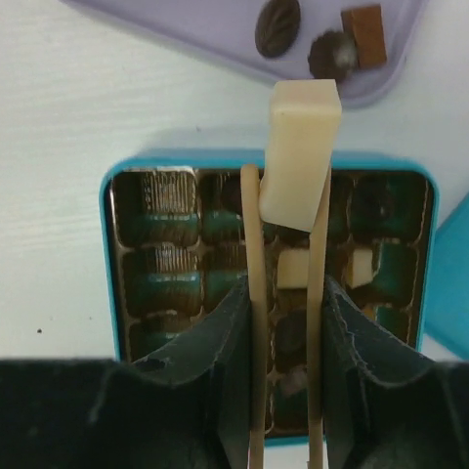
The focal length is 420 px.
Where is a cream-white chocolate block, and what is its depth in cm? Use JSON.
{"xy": [307, 107], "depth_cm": 9.6}
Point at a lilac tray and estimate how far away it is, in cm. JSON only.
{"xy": [209, 24], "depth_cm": 24.3}
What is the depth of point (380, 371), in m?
0.07
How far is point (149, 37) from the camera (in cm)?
24.2
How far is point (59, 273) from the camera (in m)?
0.28
